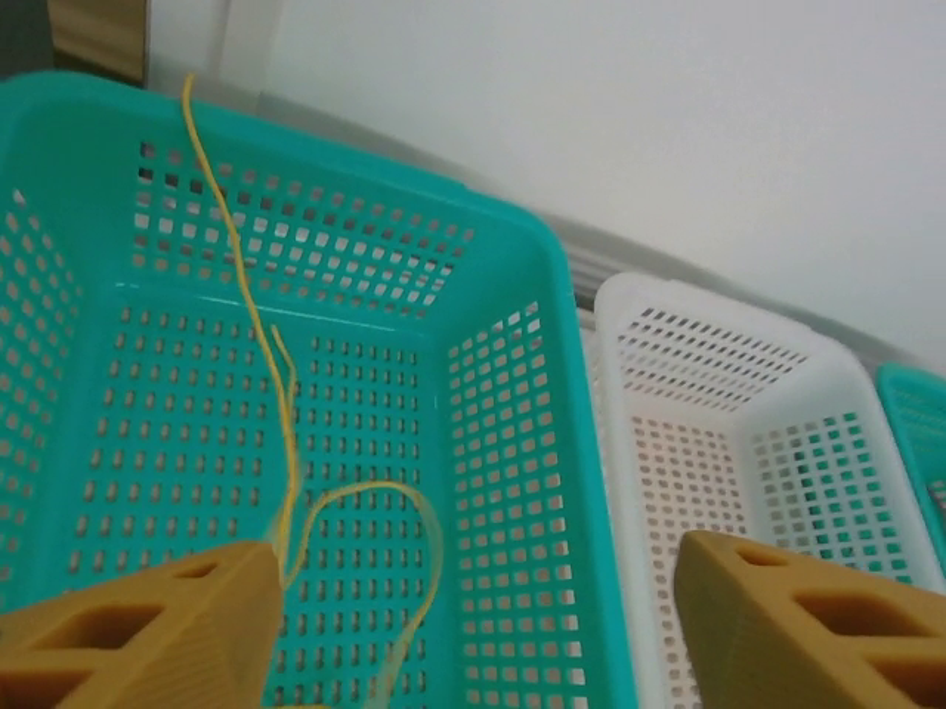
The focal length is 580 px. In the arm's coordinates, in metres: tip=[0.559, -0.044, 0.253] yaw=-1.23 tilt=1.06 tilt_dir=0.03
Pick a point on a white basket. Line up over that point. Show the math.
White basket: pixel (744, 421)
Where the gripper would land: (237, 634)
Offset right in the image ~ 0.366 m
Offset up in the image ~ 0.174 m
Image right, in the arm's axes = (cos(yaw), sin(yaw)) = (cos(-1.23), sin(-1.23)) = (0.334, -0.942)
Image up, in the arm's axes = (-sin(yaw), cos(yaw)) = (0.942, 0.334)
Move = offset right * image right + offset up * image up = 0.366 * (0.334, -0.942) + 0.174 * (0.942, 0.334) = (0.286, -0.287) m
New position = tip + move = (0.559, -0.044) + (0.286, -0.287) = (0.845, -0.331) m
Distance to move = sqrt(0.286**2 + (-0.287)**2) = 0.405 m
Already lined up (within 0.02 m)? 0.405 >= 0.02, so no
